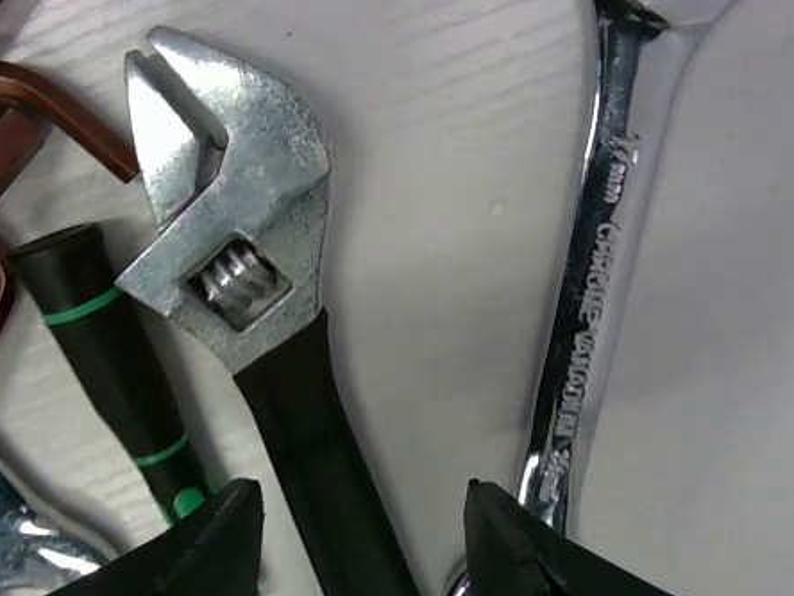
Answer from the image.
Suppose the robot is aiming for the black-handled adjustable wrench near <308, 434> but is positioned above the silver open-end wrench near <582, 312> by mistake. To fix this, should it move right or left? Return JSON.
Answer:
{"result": "left"}
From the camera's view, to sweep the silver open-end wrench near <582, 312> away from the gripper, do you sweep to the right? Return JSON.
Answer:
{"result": "yes"}
